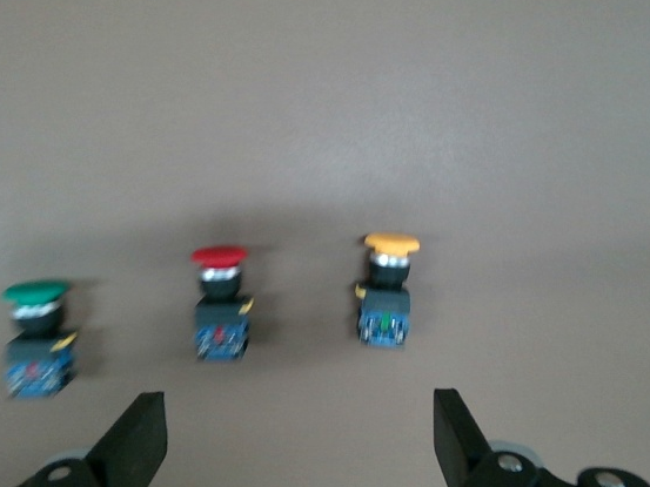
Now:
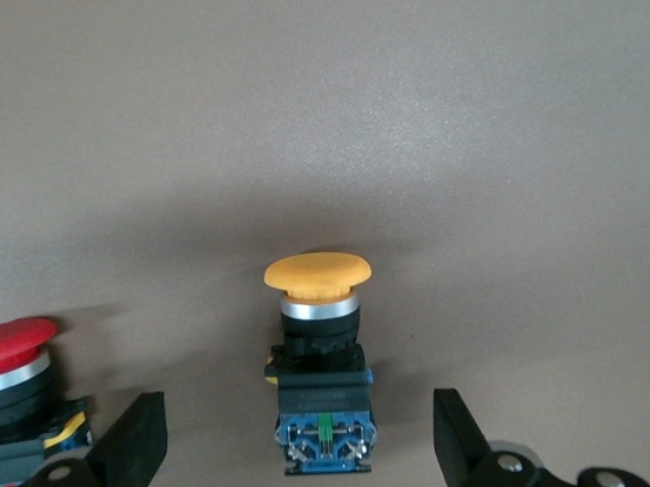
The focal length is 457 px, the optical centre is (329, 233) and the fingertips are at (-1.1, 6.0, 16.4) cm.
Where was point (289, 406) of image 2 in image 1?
[370, 306]
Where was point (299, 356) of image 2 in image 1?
[376, 283]
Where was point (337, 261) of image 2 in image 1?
[403, 237]
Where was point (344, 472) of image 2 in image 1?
[390, 347]
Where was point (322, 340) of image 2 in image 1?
[389, 277]
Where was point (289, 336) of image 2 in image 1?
[373, 272]
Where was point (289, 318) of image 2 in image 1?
[374, 264]
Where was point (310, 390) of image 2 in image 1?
[382, 299]
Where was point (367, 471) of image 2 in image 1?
[402, 349]
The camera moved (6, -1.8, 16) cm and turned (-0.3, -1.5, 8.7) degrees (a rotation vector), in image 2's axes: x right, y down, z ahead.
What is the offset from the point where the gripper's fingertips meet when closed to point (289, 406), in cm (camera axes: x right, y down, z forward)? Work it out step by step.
In image 1: (370, 306)
Lens distortion: small
Without the rotation = (370, 306) rotated by (0.3, 1.5, -8.7) degrees = (392, 296)
Parallax in y = 296 − 406 = -110 px
Pixels from centre = 296 − 233 = 63 px
Depth = (focal length × move down − pixels from centre × move ahead) / parallax = (457 × (-1.8) − 63 × 16) / (-110) = (-822.6 − 1008) / (-110) = -1830.6 / (-110) = 16.6 cm
Right of the camera = (x − centre x) × depth / focal length = (289 − 329) × 16.6 / 457 = -1.5 cm
Down from the camera = (y − centre y) × depth / focal length = (406 − 233) × 16.6 / 457 = 6.3 cm
From the fingertips = (right, down, depth) − fingertips = (-1.5, 6.3, 16.6) − (-1.1, 6.0, 16.4) = (-0.4, 0.3, 0.2) cm
Would closing now pinch that exact spot? yes
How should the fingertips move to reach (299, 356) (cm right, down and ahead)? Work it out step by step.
In image 1: (376, 283)
Lens distortion: small
Without the rotation = (376, 283) rotated by (0.3, 1.5, -8.7) degrees = (395, 272)
Parallax in x = 395 − 299 = 96 px
Pixels from centre = 395 − 329 = 66 px
Depth = (focal length × move right − pixels from centre × move ahead) / parallax = (457 × 6 − 66 × 16) / 96 = (2742 − 1056) / 96 = 1686 / 96 = 17.6 cm
Right of the camera = (x − centre x) × depth / focal length = (299 − 329) × 17.6 / 457 = -1.2 cm
Down from the camera = (y − centre y) × depth / focal length = (356 − 233) × 17.6 / 457 = 4.7 cm
From the fingertips = (right, down, depth) − fingertips = (-1.2, 4.7, 17.6) − (-1.1, 6.0, 16.4) = (-0.1, -1.3, 1.2) cm
Would closing now pinch that exact spot? maybe
